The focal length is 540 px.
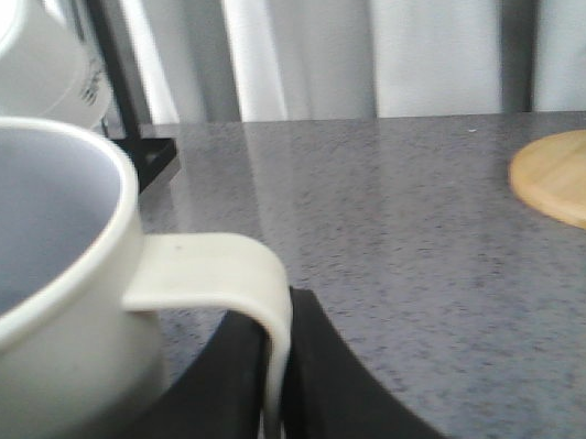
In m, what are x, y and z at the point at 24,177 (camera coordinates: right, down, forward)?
(-0.054, -0.008, 0.107)

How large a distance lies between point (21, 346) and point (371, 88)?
47.6 cm

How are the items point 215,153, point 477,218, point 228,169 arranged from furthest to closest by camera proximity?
point 215,153, point 228,169, point 477,218

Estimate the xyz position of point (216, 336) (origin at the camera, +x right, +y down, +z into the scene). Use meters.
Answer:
(-0.013, 0.020, 0.093)

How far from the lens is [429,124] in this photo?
467 mm

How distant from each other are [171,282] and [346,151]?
0.37 m

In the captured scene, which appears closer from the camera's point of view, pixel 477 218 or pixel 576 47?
pixel 477 218

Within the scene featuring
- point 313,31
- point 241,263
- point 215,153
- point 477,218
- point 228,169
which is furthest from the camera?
point 313,31

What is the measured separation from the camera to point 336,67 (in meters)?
0.51

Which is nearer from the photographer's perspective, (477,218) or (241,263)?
(241,263)

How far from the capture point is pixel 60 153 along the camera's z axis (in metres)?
0.10

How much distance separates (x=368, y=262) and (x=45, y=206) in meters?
0.22

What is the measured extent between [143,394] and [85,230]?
0.120 feet

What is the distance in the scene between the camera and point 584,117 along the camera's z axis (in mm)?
446

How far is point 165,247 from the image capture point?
0.09 meters

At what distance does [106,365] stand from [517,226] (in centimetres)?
29.0

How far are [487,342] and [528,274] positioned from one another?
0.06m

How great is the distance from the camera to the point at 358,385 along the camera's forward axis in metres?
0.08

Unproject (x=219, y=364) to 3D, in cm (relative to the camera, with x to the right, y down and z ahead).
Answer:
(-1.1, 2.2, 8.3)

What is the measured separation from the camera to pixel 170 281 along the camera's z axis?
8.3cm

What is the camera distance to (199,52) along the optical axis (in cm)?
53.5

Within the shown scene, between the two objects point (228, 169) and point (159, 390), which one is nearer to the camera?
point (159, 390)

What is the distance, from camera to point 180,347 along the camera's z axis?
0.26 metres
